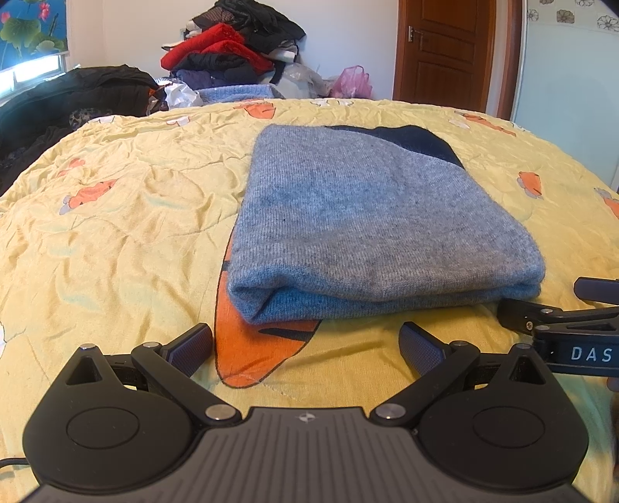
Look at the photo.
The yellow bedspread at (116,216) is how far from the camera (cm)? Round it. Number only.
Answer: 24
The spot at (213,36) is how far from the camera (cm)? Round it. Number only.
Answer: 129
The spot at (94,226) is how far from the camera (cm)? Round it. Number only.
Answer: 23
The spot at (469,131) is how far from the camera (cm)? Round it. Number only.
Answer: 52
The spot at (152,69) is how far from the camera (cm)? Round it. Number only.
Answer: 200
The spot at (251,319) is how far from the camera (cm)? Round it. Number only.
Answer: 15
